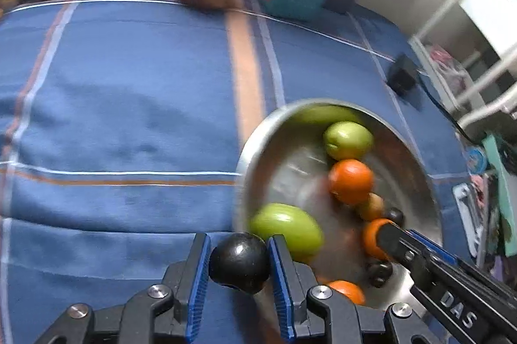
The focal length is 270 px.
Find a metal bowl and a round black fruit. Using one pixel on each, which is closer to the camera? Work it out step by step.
Metal bowl: at (254, 147), depth ≈ 19.2 cm
Round black fruit: at (239, 269), depth ≈ 10.5 cm
Depths: 10.5 < 19.2
Closer: round black fruit
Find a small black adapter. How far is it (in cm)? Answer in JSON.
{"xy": [401, 75], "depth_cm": 32.1}
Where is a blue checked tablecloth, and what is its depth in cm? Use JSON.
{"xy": [100, 103], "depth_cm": 20.2}
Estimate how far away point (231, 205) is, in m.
0.202
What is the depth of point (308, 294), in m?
0.077
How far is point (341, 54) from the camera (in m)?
0.333
